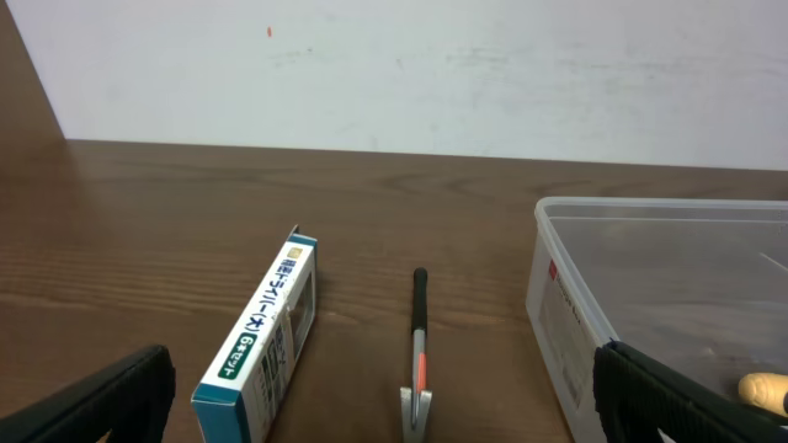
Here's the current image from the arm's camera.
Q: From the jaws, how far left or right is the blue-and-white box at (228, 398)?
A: Best guess: 36 millimetres to the left.
